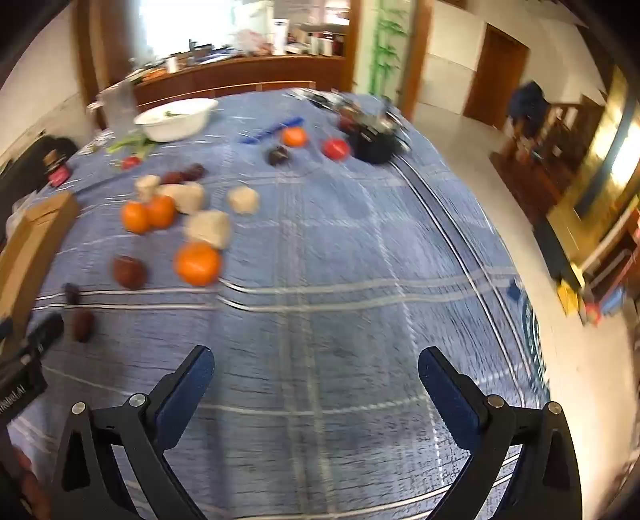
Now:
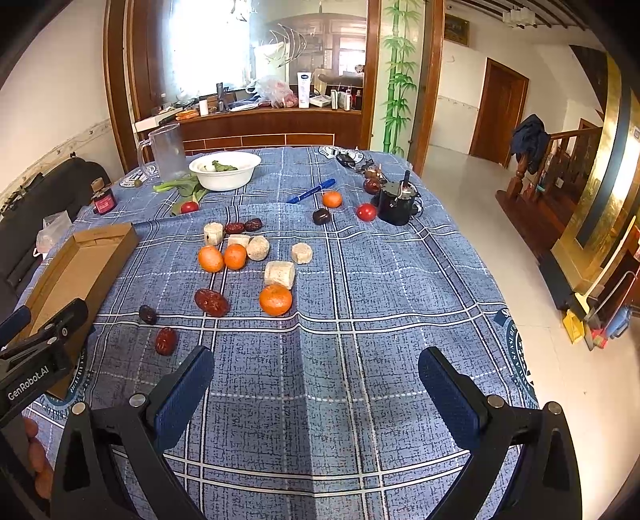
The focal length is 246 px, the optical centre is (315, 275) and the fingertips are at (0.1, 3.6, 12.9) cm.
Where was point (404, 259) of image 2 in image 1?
[384, 206]
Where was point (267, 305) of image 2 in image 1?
[184, 270]
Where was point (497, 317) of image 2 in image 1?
[510, 291]
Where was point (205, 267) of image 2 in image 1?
[129, 228]
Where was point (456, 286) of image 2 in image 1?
[455, 245]
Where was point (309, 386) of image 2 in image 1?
[232, 393]
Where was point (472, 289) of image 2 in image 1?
[477, 249]
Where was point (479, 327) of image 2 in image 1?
[488, 304]
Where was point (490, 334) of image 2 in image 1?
[503, 316]
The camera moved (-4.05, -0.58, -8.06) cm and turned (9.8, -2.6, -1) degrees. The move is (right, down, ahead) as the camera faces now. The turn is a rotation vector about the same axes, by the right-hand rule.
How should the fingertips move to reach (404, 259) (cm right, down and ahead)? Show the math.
In image 1: (384, 206)
Lens distortion: too large to triangulate
Estimated depth ≈ 31.2 cm
Right of the camera ≈ 11.8 cm
Down from the camera ≈ -2.2 cm
Offset = (right, down, depth) - fingertips = (11.8, -2.2, 31.2) - (0.1, 3.6, 12.9) = (11.7, -5.8, 18.3) cm
Would closing now pinch that exact spot? no
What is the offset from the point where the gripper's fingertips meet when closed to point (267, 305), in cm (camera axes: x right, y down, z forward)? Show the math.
In image 1: (184, 270)
Lens distortion: too large to triangulate
Estimated depth ≈ 24.9 cm
Right of the camera = (x - centre x) * depth / focal length = (267 - 315) * 24.9 / 246 = -4.9 cm
Down from the camera = (y - centre y) * depth / focal length = (305 - 275) * 24.9 / 246 = 3.0 cm
Offset = (right, down, depth) - fingertips = (-4.9, 3.0, 24.9) - (0.1, 3.6, 12.9) = (-5.0, -0.6, 12.0) cm
Would closing now pinch that exact spot? no
